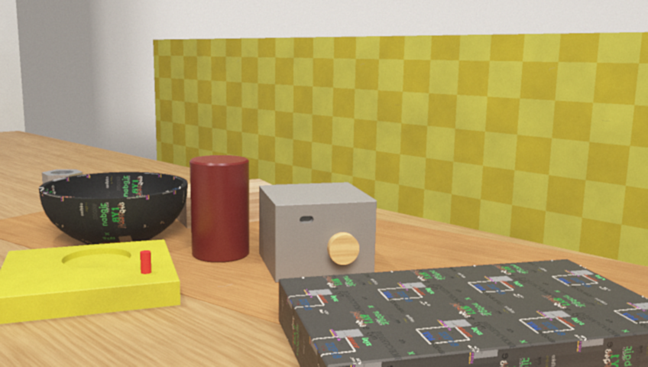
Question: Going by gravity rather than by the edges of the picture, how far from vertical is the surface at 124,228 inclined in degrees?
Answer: 33

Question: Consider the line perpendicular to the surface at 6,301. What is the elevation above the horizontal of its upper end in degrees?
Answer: 1

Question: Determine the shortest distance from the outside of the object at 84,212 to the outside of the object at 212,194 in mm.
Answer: 22

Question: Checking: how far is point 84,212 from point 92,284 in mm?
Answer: 111

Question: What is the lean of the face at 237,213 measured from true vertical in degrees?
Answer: 0

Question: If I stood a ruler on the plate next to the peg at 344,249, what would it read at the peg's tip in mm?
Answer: 7

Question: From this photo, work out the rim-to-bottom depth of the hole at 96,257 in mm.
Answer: 4

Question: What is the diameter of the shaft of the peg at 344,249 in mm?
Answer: 21

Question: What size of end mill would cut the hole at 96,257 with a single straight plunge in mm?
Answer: 45

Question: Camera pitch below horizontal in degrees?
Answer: 11

